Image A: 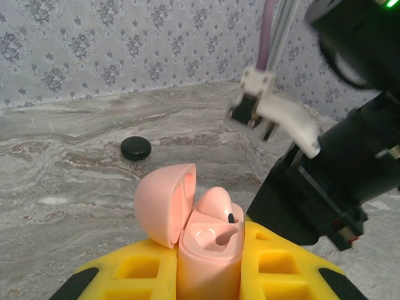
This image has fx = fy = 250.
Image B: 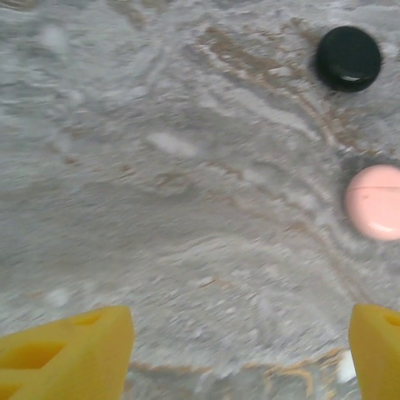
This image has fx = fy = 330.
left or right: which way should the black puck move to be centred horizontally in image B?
Left.
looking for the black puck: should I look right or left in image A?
Left.
